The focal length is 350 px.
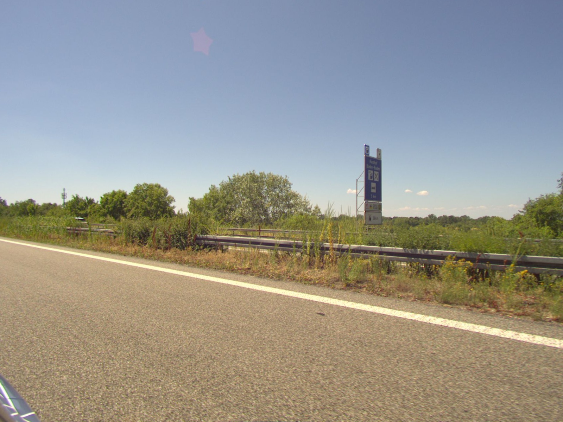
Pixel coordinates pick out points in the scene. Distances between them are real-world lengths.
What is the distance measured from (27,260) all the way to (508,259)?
45.3 feet

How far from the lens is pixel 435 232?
7819 millimetres

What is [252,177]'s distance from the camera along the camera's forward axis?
51486 mm

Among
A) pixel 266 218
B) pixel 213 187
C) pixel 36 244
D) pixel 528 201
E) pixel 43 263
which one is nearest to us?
pixel 43 263

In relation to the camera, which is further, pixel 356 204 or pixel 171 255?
pixel 356 204

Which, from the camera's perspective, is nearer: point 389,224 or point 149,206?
point 389,224

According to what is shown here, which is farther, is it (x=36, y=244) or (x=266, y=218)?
(x=266, y=218)

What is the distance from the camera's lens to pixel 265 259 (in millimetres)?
10921

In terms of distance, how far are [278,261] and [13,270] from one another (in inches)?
293

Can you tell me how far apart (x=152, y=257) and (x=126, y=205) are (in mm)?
56494

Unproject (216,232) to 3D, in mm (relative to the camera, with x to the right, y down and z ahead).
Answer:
(-2349, 769, 12631)

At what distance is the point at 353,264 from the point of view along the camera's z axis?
8.40m

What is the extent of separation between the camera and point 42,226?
78.0 feet

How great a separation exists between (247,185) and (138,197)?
87.8 feet

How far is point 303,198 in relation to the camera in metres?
48.7

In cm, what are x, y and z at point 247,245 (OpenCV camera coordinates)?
(-105, 103, 1090)

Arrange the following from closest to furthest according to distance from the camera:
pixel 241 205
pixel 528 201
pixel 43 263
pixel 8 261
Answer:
1. pixel 43 263
2. pixel 8 261
3. pixel 528 201
4. pixel 241 205

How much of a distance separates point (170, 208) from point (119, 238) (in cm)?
6585

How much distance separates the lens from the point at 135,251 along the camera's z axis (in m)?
13.1

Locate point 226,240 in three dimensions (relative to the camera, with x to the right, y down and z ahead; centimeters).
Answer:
(-181, 92, 1146)

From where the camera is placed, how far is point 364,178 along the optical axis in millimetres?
29051

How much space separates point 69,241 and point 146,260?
31.6ft

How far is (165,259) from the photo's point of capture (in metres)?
11.5
